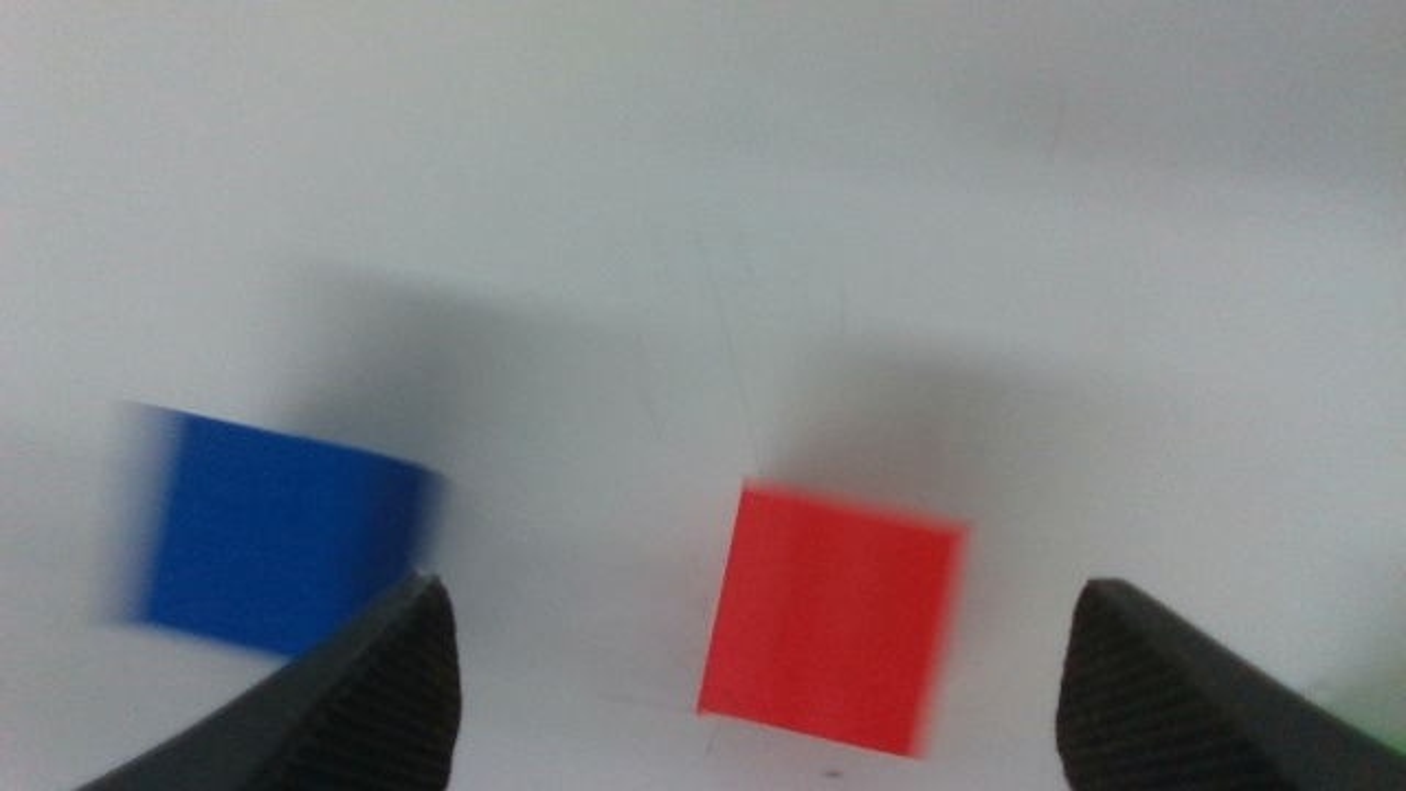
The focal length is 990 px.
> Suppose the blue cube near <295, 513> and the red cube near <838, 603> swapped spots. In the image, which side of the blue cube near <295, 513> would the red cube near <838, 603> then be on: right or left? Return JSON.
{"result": "left"}
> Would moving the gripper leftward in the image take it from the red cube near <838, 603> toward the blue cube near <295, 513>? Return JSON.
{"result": "yes"}
